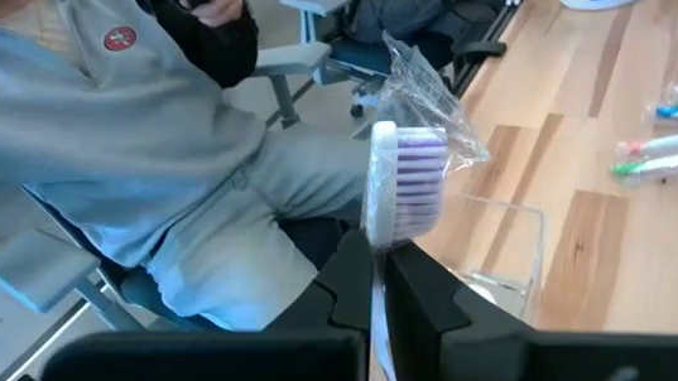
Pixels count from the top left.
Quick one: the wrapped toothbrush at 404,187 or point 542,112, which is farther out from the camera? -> point 542,112
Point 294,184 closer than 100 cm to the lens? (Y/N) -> Y
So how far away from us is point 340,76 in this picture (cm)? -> 155.4 cm
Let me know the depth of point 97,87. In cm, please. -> 66.1 cm
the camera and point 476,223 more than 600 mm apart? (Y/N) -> N
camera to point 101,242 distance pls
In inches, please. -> 29.4 in
